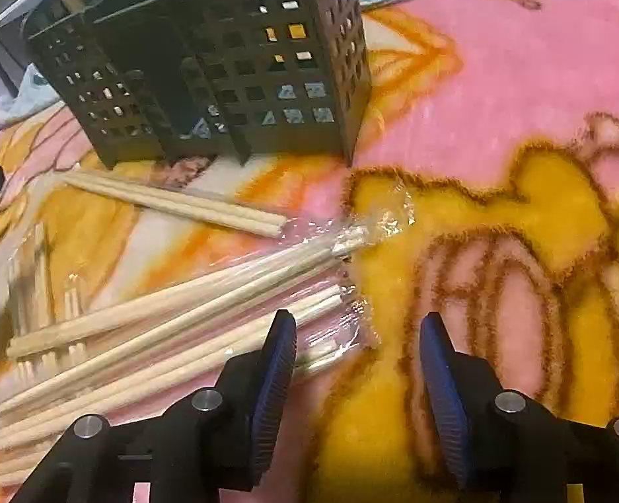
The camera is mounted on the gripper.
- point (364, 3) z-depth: 10.8 in.
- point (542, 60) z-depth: 7.7 in.
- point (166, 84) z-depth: 7.2 in.
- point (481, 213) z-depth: 6.0 in.
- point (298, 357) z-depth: 5.5 in.
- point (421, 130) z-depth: 7.4 in.
